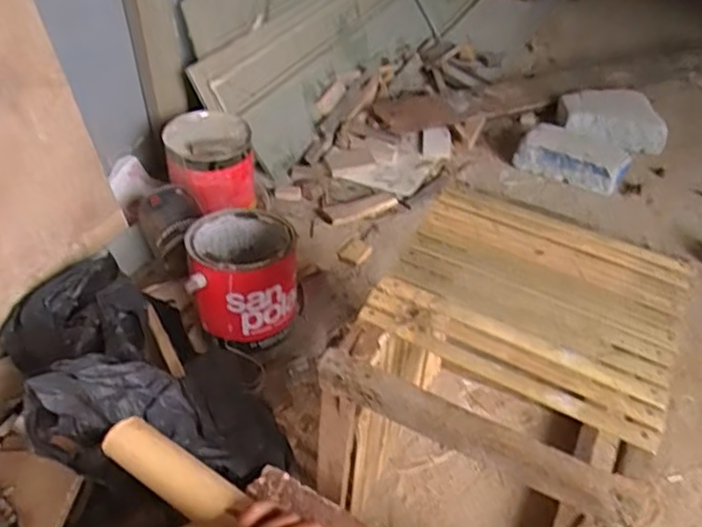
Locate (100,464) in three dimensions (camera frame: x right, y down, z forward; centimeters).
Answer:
(-27.9, 22.4, 69.5)

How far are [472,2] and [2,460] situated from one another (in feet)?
6.034

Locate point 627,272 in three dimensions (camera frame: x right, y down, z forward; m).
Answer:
(0.272, 0.009, 0.615)

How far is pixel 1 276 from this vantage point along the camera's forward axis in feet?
2.924

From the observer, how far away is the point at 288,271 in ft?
2.798

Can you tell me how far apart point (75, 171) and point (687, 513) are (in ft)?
3.233

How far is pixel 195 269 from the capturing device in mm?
823

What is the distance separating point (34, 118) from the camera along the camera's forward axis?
91.0cm

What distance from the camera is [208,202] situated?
43.82 inches

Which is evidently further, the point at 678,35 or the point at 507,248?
the point at 678,35

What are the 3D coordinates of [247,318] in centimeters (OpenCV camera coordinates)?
(-14.2, 7.6, 86.2)

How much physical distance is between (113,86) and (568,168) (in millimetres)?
948

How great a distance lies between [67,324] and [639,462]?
29.76 inches

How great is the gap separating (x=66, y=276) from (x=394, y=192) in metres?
0.626

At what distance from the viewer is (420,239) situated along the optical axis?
2.108 feet

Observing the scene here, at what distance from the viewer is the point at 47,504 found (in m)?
0.722

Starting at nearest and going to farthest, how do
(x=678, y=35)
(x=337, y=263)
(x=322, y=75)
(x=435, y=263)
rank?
1. (x=435, y=263)
2. (x=337, y=263)
3. (x=322, y=75)
4. (x=678, y=35)

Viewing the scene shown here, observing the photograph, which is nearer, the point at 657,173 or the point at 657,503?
the point at 657,503

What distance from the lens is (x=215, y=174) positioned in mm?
1072

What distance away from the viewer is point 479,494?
2.547 ft

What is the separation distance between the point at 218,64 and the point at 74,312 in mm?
575

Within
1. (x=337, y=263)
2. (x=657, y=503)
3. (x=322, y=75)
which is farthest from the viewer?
(x=322, y=75)

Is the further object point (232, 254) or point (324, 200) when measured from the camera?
point (324, 200)
